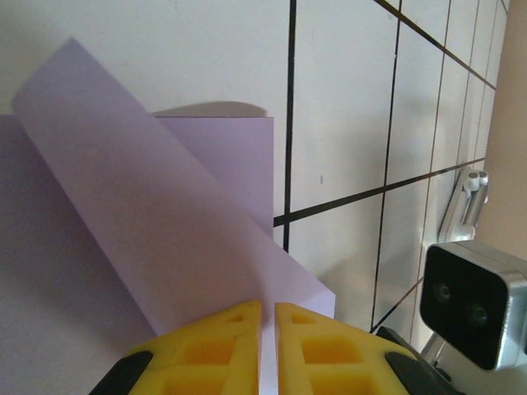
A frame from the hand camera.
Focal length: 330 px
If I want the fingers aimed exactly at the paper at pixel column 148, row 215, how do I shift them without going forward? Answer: Left 27mm / up 36mm
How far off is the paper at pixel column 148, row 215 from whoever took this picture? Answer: 74mm
